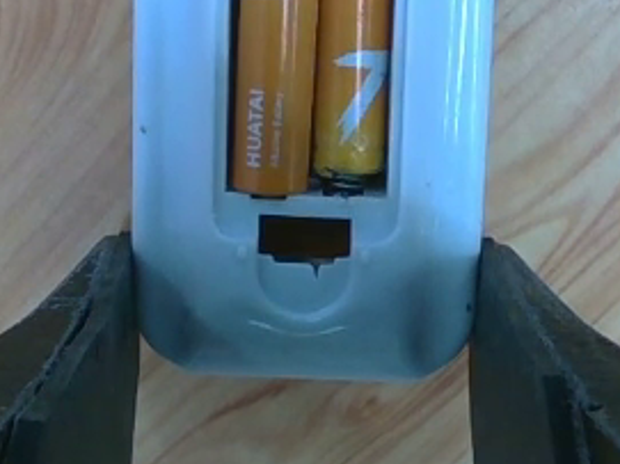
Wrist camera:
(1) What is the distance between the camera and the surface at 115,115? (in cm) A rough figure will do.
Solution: 15 cm
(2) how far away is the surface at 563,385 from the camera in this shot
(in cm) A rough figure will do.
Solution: 9 cm
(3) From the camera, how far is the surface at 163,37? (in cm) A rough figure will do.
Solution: 13 cm
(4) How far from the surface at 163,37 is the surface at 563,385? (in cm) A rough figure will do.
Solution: 7 cm
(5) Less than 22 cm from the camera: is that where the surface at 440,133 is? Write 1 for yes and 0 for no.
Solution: 1
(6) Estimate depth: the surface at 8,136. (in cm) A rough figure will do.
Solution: 15 cm
